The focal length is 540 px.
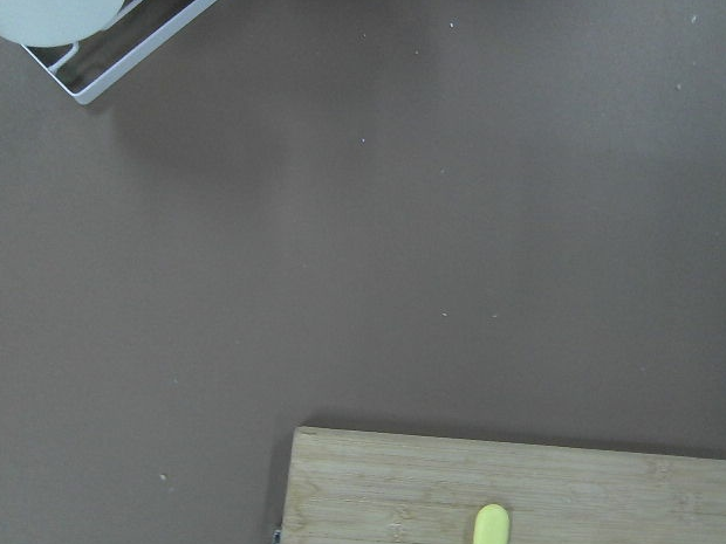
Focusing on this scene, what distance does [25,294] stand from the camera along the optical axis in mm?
346

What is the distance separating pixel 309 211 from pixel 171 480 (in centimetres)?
19.4

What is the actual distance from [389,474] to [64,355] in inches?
8.58

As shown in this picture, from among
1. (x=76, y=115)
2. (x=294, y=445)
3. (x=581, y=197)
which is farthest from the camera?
(x=581, y=197)

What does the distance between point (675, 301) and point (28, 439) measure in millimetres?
446

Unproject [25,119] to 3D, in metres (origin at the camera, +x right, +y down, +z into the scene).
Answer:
(-0.222, -0.100, 0.358)

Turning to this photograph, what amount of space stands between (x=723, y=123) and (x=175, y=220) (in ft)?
1.36

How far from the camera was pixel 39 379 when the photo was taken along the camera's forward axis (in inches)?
13.43

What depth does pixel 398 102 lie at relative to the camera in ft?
1.27

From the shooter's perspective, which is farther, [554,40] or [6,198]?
[554,40]

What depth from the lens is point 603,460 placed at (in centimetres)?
35.8

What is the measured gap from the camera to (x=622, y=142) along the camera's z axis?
0.40m

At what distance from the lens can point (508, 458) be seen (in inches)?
13.85

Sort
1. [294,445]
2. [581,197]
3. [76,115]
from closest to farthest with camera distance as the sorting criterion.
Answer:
[294,445], [76,115], [581,197]

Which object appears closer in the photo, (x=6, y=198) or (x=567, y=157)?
(x=6, y=198)

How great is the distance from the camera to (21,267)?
348 mm

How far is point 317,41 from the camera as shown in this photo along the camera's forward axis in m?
0.39

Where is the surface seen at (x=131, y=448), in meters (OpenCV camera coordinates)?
(-0.145, 0.111, 0.343)

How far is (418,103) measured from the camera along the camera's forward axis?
1.280ft

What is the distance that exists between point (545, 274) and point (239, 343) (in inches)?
8.54

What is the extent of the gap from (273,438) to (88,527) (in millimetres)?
123

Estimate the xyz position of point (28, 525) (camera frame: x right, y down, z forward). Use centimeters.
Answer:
(-20.4, 15.5, 33.1)

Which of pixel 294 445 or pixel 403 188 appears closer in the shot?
pixel 294 445
